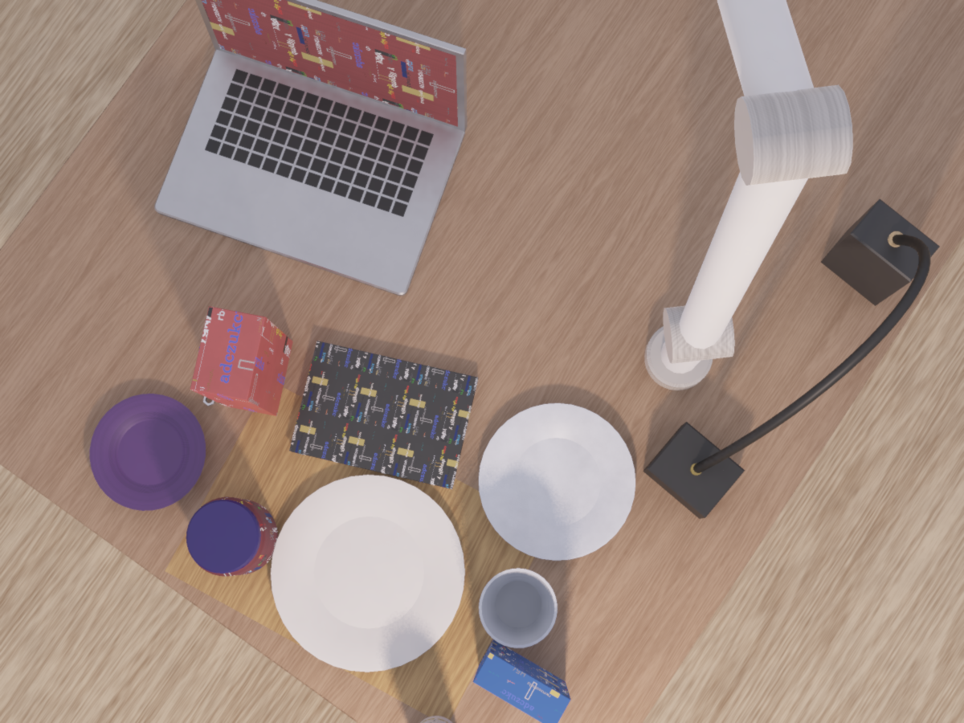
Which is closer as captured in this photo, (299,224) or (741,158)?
(741,158)

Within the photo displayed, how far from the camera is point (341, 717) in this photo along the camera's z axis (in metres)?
2.189

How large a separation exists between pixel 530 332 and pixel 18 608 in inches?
45.45

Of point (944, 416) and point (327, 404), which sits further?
point (944, 416)

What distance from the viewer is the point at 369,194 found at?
161.1 cm

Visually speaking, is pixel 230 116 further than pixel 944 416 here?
No

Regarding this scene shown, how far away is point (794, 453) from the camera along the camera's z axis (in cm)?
156.4

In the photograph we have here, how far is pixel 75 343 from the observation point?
1.609m

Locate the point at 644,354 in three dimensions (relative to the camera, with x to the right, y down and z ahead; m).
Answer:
(0.197, -0.008, 1.582)

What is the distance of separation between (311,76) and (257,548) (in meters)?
0.584

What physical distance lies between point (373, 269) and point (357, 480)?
0.258 metres

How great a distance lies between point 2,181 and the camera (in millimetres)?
2338

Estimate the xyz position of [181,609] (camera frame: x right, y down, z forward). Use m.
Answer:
(-0.509, 0.421, 2.222)

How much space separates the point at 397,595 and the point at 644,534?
302 millimetres

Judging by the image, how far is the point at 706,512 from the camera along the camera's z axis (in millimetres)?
1501

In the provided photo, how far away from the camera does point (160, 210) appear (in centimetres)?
161.7

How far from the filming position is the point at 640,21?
1.645m
